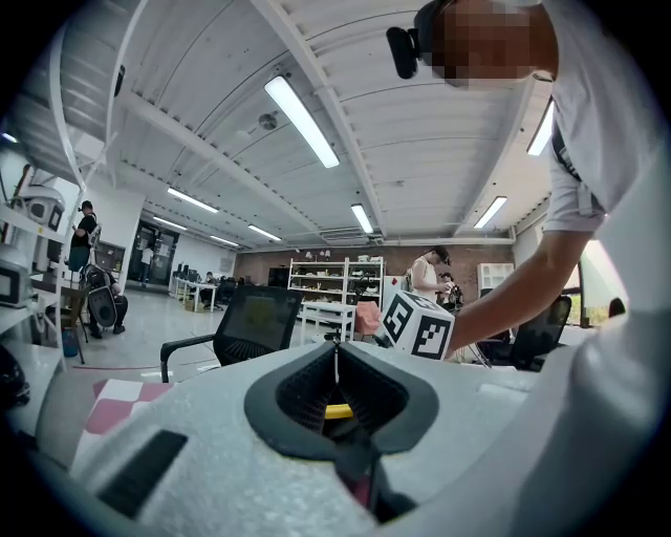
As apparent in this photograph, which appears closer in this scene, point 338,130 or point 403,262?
point 338,130

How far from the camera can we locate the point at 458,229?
3467 millimetres

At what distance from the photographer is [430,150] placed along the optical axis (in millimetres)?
1780

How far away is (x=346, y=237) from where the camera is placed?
4716mm

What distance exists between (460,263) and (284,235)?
5507 mm

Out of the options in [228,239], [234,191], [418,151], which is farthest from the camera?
[228,239]

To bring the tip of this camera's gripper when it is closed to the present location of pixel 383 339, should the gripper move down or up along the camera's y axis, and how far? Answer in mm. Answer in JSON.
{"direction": "down", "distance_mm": 53}

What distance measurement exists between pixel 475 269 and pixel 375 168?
3970 mm

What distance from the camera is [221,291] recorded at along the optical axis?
484.3cm

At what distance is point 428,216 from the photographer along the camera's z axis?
138.63 inches

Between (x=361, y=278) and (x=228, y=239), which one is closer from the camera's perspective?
(x=361, y=278)

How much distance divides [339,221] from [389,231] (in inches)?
61.57

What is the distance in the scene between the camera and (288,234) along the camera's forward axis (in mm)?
5084

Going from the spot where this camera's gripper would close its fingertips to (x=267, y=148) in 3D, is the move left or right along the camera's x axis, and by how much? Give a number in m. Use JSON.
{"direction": "left", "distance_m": 1.049}

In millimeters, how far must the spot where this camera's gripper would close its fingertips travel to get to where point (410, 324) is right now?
97

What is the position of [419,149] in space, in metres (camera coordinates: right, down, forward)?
(1.191, -1.657, 1.811)

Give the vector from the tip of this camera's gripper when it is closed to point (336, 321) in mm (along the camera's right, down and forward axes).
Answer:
(-12, 897, 2492)

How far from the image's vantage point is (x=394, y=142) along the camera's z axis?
1.776 metres

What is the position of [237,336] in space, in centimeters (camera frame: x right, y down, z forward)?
(-55.6, 39.9, 76.7)

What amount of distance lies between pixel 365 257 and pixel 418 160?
2956 mm

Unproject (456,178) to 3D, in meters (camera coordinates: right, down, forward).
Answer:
(2.092, -1.511, 2.169)

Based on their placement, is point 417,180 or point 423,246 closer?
point 417,180

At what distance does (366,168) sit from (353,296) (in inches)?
125.05

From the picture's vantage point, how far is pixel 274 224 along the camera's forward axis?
4.714 m

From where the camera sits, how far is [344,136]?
1598 millimetres

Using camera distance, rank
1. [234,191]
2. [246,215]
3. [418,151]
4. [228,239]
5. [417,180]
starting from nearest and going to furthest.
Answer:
1. [418,151]
2. [417,180]
3. [234,191]
4. [246,215]
5. [228,239]

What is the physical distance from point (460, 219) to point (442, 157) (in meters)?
2.111
